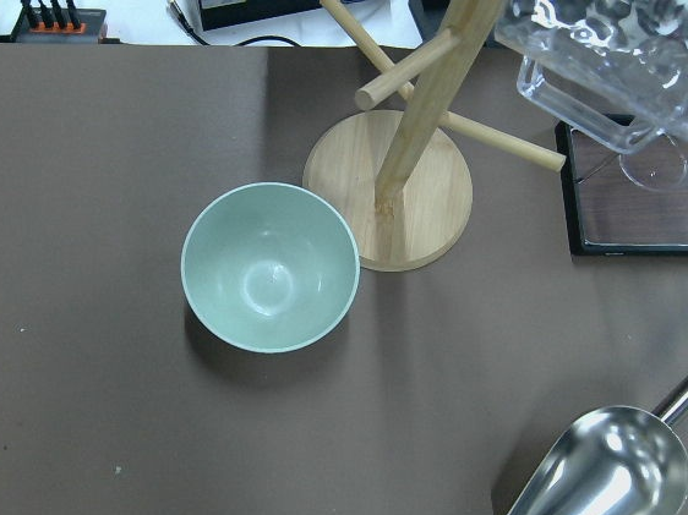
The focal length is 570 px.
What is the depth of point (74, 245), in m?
0.482
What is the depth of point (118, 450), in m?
0.443
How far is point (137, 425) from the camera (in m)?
0.449
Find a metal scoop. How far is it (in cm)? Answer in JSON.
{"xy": [610, 483], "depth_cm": 43.8}
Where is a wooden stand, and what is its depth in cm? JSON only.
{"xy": [396, 176], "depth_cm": 45.1}
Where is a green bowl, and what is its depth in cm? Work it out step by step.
Location: (269, 256)
Edges: (181, 267), (359, 267)
Span in the image = 359 - 181 = 178 px
Real span ~ 13.4 cm
Distance from the camera = focal length * real span / span in the image = 570 * 13.4 / 178 = 42.9 cm
